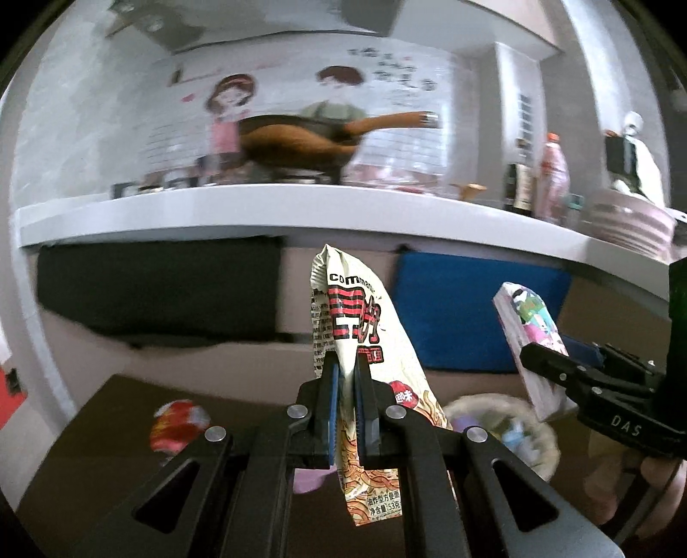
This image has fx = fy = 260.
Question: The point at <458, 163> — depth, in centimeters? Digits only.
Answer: 81.7

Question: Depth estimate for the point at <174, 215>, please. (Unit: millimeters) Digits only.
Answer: 288

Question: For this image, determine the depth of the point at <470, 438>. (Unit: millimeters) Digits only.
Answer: 60

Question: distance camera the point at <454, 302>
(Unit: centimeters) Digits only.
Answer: 37.0

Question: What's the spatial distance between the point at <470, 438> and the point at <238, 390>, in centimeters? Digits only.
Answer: 43.3

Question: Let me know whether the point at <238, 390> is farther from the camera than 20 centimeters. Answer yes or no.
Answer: Yes

